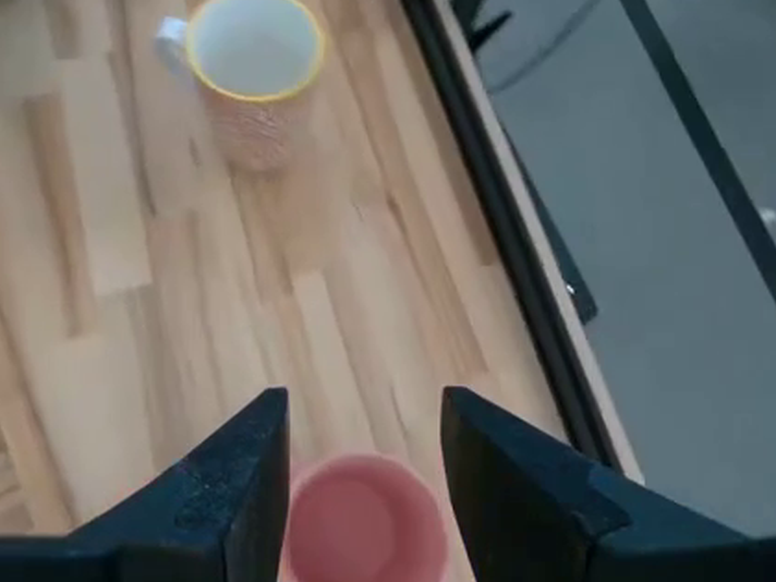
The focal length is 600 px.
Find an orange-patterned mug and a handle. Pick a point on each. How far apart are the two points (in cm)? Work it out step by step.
Orange-patterned mug: at (248, 43), depth ≈ 42.0 cm
Handle: at (174, 26), depth ≈ 38.4 cm
Offset across the image ≈ 4.4 cm
Depth offset = 42.0 - 38.4 = 3.6 cm
Total distance = √(offset across the image² + depth offset²) = √(4.4² + 3.6²) = 5.7 cm
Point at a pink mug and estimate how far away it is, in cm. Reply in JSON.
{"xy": [366, 534], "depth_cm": 38.4}
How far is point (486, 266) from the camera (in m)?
0.457
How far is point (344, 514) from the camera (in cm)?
38.7
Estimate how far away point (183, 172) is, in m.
0.462
